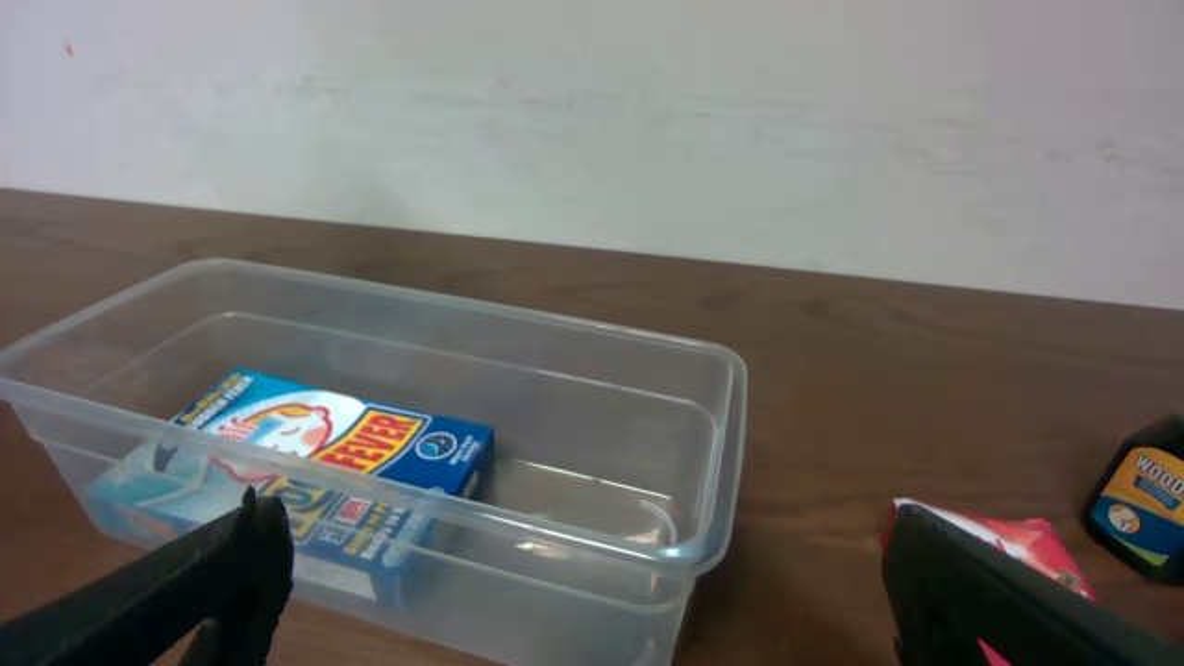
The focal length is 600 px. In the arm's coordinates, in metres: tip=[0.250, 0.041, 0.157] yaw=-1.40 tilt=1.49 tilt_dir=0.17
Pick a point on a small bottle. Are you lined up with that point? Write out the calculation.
Small bottle: at (1133, 517)
Where the gripper would land if lowered vertically: below the image
Offset right in the image ≈ 0.269 m
Offset up in the image ≈ 0.149 m
Image right, in the arm's axes = (cos(yaw), sin(yaw)) = (cos(-1.40), sin(-1.40)) = (0.170, -0.985)
Image up, in the arm's axes = (-sin(yaw), cos(yaw)) = (0.985, 0.170)
Move = offset right × image right + offset up × image up = 0.269 × (0.170, -0.985) + 0.149 × (0.985, 0.170) = (0.192, -0.240) m
Goal = tip + move = (0.250, 0.041) + (0.192, -0.240) = (0.442, -0.199) m
Length of the move = √(0.192² + (-0.240)²) = 0.307 m
Lined up (within 0.02 m)? 0.307 ≥ 0.02, so no
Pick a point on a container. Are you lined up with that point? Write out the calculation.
Container: at (552, 583)
Where the gripper would land if lowered vertically: below the image
Offset right in the image ≈ -0.013 m
Offset up in the image ≈ 0.069 m
Image right, in the arm's axes = (cos(yaw), sin(yaw)) = (cos(-1.40), sin(-1.40)) = (0.170, -0.985)
Image up, in the arm's axes = (-sin(yaw), cos(yaw)) = (0.985, 0.170)
Move = offset right × image right + offset up × image up = -0.013 × (0.170, -0.985) + 0.069 × (0.985, 0.170) = (0.066, 0.025) m
Goal = tip + move = (0.250, 0.041) + (0.066, 0.025) = (0.316, 0.066) m
Length of the move = √(0.066² + 0.025²) = 0.071 m
Lined up (within 0.02 m)? 0.071 ≥ 0.02, so no
